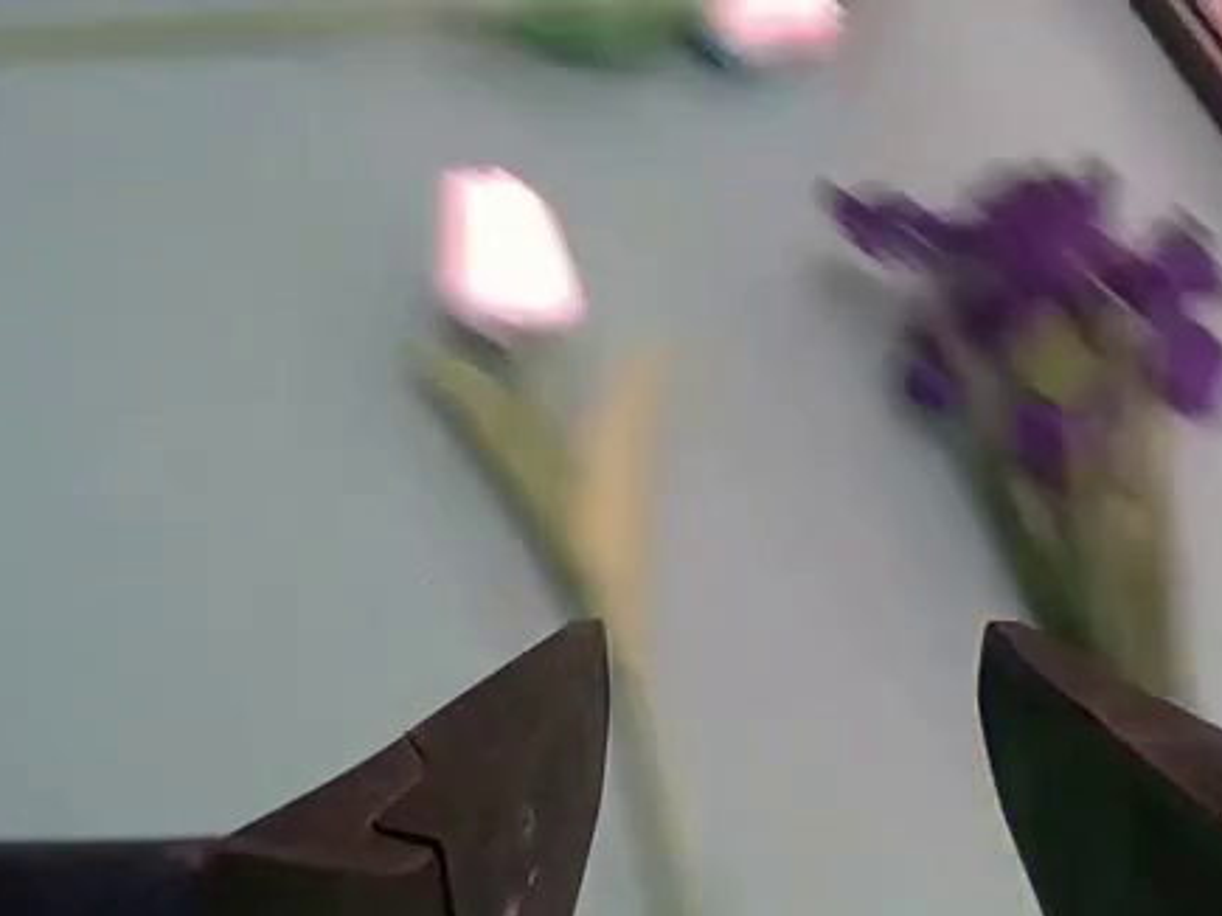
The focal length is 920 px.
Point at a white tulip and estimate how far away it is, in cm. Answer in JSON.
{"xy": [507, 254], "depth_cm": 23.8}
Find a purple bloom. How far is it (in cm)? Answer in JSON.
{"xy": [1037, 282], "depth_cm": 23.9}
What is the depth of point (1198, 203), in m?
0.333
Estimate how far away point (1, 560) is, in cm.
20.8
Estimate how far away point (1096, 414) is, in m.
0.225
